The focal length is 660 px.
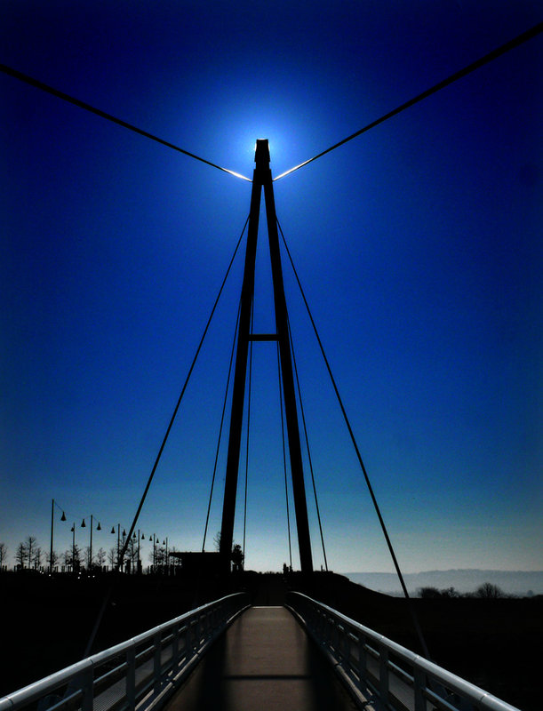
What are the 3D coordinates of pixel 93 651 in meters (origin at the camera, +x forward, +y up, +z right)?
(40.81, -18.30, -11.01)

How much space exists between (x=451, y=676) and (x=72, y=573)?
3279 inches

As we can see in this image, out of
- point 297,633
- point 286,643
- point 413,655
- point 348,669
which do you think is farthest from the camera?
point 297,633

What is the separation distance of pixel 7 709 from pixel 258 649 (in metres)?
11.4

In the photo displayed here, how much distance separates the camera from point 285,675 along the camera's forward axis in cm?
1040

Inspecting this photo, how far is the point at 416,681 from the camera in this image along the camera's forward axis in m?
5.54

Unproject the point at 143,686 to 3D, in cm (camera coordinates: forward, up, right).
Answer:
(791, -398, -154)

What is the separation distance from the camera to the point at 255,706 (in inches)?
311

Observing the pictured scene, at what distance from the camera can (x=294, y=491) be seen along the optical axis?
23688 millimetres

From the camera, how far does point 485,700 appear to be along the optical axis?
3.58 metres

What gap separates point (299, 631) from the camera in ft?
61.2

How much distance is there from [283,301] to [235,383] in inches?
132

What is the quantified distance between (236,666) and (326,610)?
254 centimetres

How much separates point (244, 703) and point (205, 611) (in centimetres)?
714

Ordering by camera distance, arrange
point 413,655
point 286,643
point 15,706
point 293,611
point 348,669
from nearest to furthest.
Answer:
1. point 15,706
2. point 413,655
3. point 348,669
4. point 286,643
5. point 293,611

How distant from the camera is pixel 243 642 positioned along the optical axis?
15500 millimetres

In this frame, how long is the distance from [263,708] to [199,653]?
5340 millimetres

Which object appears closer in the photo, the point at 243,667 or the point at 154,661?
the point at 154,661

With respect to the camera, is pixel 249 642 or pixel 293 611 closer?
pixel 249 642

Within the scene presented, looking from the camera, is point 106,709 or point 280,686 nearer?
point 106,709

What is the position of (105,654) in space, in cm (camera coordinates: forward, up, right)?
(571, -259, -144)

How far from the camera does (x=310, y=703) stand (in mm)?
8125

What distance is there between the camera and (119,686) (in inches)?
269
